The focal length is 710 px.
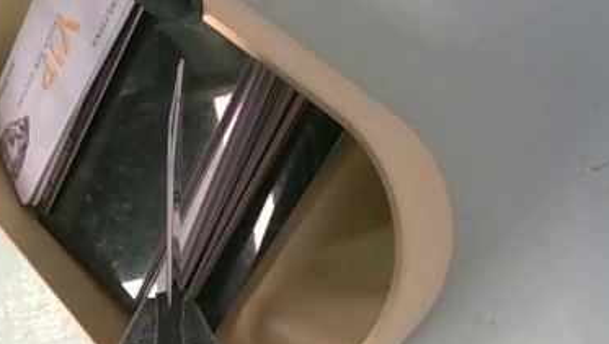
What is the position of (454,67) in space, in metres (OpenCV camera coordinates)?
(0.037, -0.026, 0.193)

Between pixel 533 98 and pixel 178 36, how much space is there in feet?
0.306

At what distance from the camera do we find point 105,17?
0.686 ft

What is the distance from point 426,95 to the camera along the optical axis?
7.73 inches

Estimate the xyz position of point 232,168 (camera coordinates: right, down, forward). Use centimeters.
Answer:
(-2.1, -0.1, 19.8)

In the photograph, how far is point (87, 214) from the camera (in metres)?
0.220

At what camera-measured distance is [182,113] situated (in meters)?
0.200

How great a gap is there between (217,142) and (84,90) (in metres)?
0.051

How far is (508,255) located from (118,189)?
11.2 centimetres

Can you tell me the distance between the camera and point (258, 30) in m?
0.190

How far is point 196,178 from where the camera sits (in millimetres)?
198

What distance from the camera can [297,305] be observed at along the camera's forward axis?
0.687 ft

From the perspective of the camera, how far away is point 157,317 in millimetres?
125

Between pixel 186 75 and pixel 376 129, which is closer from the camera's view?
pixel 376 129

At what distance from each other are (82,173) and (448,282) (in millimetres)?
116

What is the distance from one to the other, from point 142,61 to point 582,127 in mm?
116

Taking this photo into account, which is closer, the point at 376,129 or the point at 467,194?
the point at 376,129

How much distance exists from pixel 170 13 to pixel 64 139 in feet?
0.378

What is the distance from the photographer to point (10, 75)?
246 millimetres

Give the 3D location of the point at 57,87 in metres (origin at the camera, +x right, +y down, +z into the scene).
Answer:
(-0.081, -0.028, 0.223)
